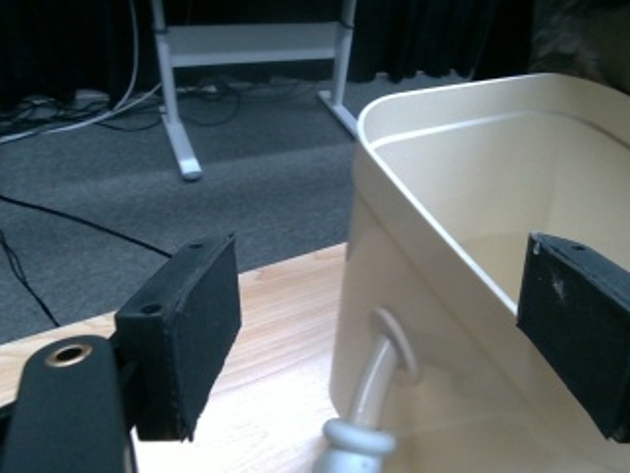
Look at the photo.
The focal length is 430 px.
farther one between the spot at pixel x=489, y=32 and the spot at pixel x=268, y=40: the spot at pixel x=268, y=40
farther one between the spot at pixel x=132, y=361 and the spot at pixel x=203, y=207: the spot at pixel x=203, y=207
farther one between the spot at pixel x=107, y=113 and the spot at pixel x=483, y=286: the spot at pixel x=107, y=113
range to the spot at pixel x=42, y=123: 5.5 feet
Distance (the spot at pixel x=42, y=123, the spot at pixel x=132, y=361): 6.5 feet
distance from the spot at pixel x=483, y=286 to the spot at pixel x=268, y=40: 6.0 feet
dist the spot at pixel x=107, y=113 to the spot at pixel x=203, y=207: 2.3 feet
